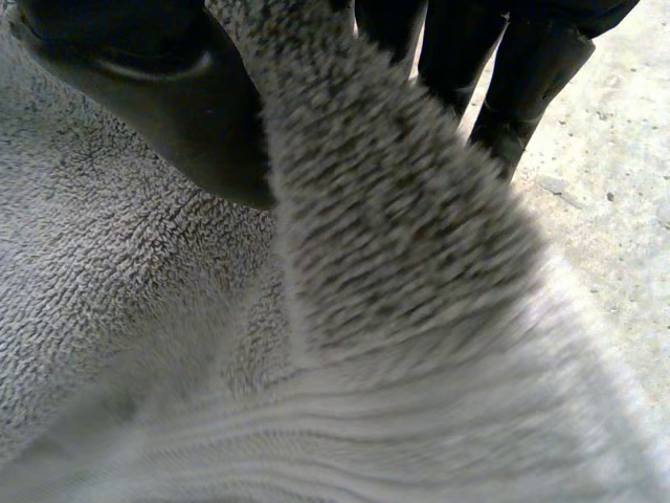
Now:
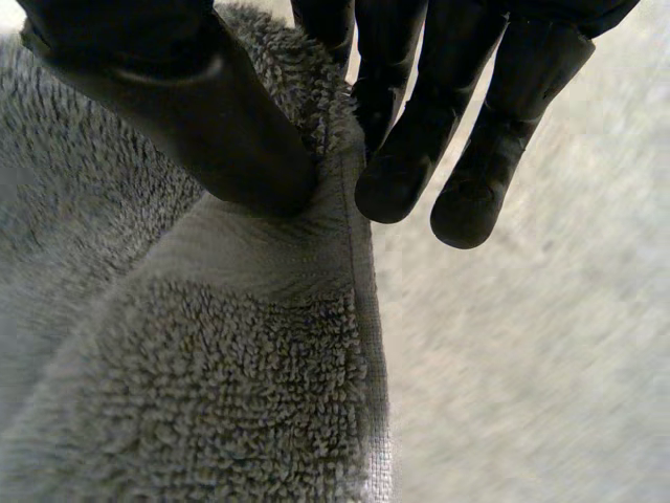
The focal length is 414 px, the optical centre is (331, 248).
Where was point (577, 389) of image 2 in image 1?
[659, 355]
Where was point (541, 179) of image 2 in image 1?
[599, 122]
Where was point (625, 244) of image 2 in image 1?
out of view
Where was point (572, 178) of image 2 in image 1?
[636, 117]
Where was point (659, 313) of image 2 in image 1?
out of view
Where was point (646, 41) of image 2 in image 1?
out of view
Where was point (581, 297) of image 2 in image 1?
[656, 250]
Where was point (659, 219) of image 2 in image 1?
out of view
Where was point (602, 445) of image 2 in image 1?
out of view
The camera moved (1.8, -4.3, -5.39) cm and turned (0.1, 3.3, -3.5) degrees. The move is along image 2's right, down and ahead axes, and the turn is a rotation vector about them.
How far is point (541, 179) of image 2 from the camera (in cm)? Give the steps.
Match in image 1: (599, 122)
Lens distortion: small
With the camera's turn undone = (599, 122) rotated by (-0.1, -3.3, 3.5) degrees = (573, 142)
Shift in y = 142 - 179 = -37 px
Pixels from centre = 142 - 248 = -106 px
Depth = (focal length * move down - pixels from centre * move ahead) / shift = (414 * (-4.3) - (-106) * (-5.39)) / (-37) = (-1780.2 - 571.34) / (-37) = -2351.54 / (-37) = 63.6 cm
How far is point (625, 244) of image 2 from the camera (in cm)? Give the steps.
Match in image 1: out of view, so can't triangulate
Depth: about 59.1 cm
